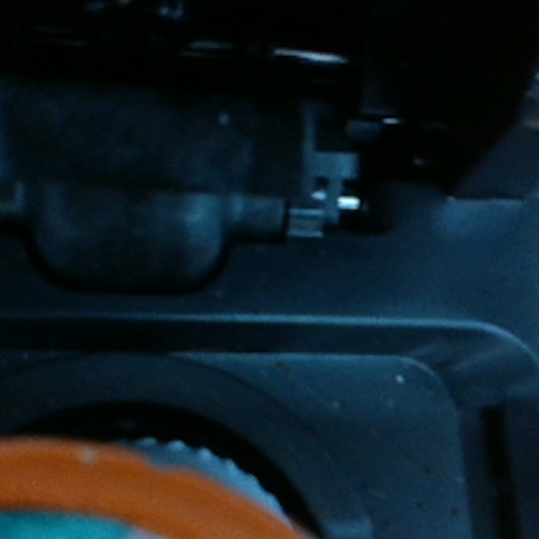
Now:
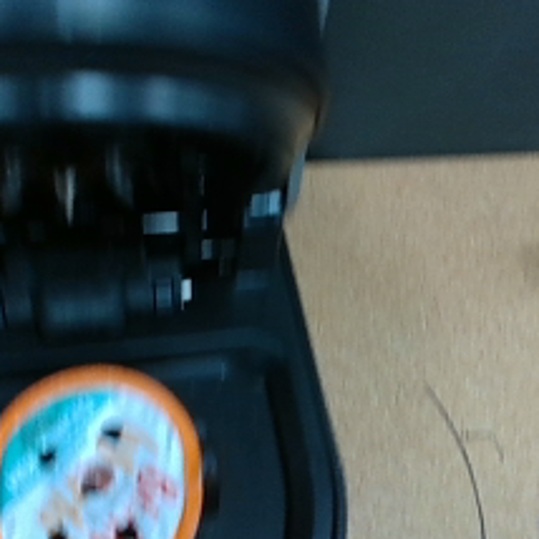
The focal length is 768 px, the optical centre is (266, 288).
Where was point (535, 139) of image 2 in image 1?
out of view
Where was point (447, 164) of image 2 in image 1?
out of view
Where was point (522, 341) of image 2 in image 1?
out of view
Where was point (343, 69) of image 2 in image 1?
out of view
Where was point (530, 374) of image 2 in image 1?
out of view
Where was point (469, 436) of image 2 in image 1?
out of view
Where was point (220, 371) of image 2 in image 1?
[393, 382]
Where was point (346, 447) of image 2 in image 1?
hidden
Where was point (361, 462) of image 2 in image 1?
hidden
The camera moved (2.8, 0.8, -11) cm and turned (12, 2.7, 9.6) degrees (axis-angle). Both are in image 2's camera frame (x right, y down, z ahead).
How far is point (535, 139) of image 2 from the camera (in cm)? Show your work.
Match in image 1: out of view, so can't triangulate
Depth by eye: about 62.2 cm
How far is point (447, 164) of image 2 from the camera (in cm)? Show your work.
Match in image 1: out of view, so can't triangulate
Depth by eye: about 62.4 cm
